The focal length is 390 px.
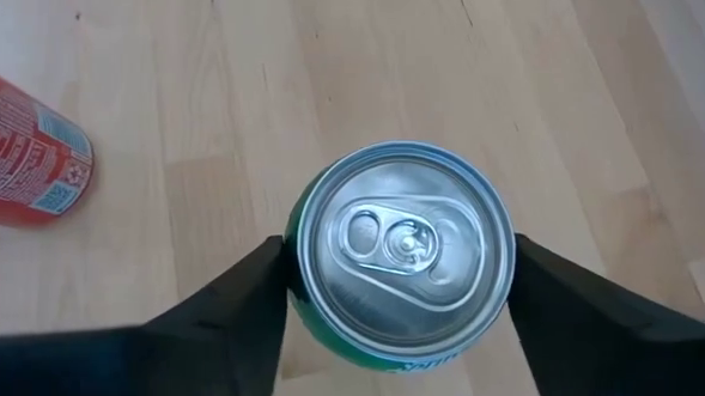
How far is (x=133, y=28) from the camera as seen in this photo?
0.220 m

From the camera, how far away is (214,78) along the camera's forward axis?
21.6 centimetres

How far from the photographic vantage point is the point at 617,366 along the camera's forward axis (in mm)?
62

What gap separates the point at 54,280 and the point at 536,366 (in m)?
0.217

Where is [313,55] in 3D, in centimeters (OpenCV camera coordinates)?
(-2.2, -8.1, 22.1)

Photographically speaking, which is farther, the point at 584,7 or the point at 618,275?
the point at 584,7

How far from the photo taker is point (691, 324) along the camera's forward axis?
0.200 ft

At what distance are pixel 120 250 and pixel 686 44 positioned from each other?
0.345 meters

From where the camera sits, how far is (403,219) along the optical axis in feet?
0.318

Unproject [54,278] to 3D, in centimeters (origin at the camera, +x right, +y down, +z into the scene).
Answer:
(-14.8, 4.0, 19.3)

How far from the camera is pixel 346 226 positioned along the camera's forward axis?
0.316ft

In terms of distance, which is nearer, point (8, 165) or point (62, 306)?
point (8, 165)

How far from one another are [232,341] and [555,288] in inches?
2.46

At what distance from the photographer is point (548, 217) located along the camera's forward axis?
0.208 m

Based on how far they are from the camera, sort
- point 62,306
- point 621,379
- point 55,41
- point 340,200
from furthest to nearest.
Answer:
point 55,41, point 62,306, point 340,200, point 621,379

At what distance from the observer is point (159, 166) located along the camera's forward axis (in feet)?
0.673

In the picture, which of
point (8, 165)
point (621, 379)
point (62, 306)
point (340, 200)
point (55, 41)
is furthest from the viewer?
point (55, 41)

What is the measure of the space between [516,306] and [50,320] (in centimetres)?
21.2

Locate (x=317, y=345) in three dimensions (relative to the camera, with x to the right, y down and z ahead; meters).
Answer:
(-0.017, 0.073, 0.192)

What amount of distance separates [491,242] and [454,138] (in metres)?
0.129

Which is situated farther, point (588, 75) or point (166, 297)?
point (588, 75)

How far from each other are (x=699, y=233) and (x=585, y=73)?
109 millimetres

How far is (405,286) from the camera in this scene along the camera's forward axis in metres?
0.092
